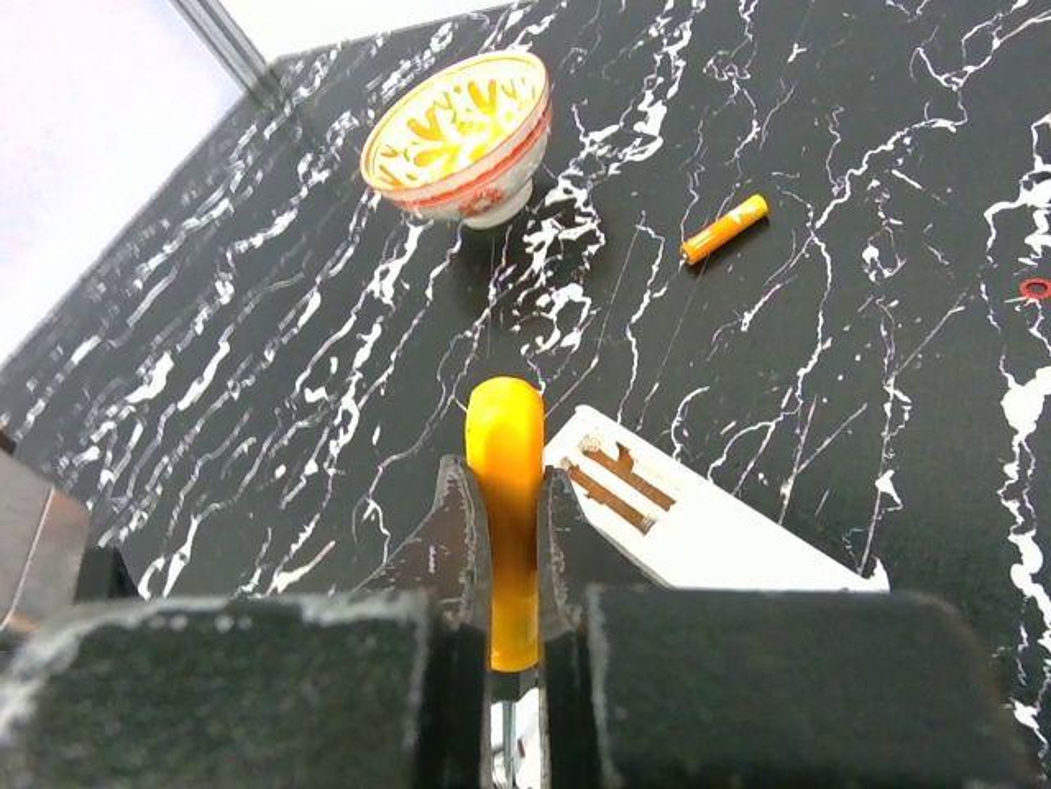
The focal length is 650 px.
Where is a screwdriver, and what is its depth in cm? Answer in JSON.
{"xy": [504, 410], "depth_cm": 12.6}
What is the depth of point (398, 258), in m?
0.40
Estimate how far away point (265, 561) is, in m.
0.30
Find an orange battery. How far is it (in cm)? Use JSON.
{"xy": [752, 209], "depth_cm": 29.1}
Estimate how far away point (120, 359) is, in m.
0.48
